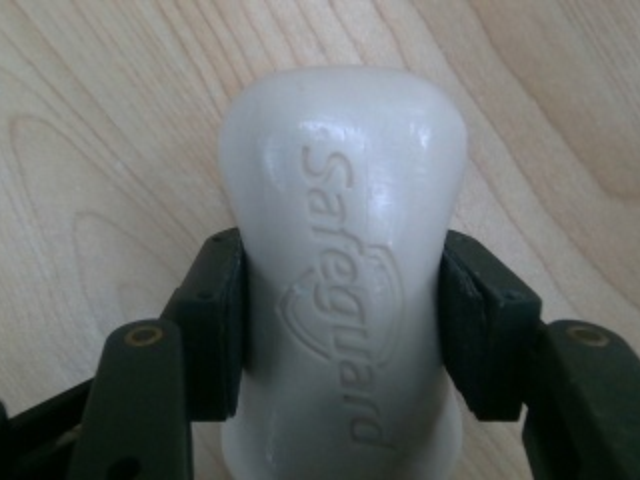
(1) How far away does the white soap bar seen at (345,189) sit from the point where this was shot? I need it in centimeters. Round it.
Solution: 7 cm
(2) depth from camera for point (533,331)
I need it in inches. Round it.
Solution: 3 in
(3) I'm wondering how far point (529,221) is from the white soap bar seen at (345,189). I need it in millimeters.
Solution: 64 mm
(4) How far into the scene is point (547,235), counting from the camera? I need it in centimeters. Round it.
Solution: 11 cm
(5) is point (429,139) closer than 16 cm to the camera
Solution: yes
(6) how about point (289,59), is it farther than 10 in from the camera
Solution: no
